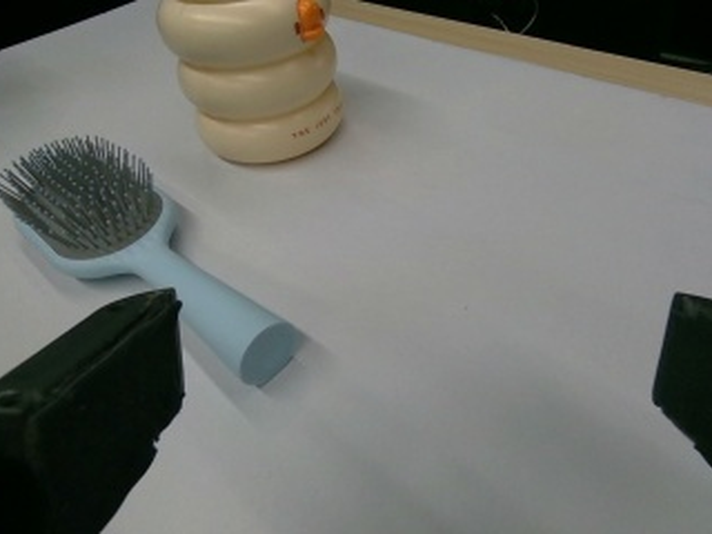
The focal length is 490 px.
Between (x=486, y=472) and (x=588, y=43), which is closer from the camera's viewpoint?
(x=486, y=472)

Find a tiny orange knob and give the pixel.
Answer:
(310, 16)

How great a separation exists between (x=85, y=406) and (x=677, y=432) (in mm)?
191

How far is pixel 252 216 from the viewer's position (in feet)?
0.95

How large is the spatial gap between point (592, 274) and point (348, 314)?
0.12 m

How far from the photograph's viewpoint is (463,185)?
0.29 m

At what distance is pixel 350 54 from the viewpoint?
433 mm

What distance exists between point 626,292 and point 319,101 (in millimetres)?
213

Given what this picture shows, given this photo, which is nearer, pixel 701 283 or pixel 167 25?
pixel 701 283

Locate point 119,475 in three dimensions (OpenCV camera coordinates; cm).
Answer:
(-3.4, 3.0, 7.0)

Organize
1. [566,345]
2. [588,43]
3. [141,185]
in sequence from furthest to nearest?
[588,43], [141,185], [566,345]

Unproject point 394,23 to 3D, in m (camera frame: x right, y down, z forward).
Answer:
(0.043, -0.268, 0.528)

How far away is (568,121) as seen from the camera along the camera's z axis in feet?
1.06

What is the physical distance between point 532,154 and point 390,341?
6.47 inches

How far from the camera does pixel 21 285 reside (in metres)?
0.27

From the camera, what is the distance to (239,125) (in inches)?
12.04

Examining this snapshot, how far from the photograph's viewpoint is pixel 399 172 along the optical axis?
30.4cm

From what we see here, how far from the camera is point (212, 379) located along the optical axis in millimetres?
216
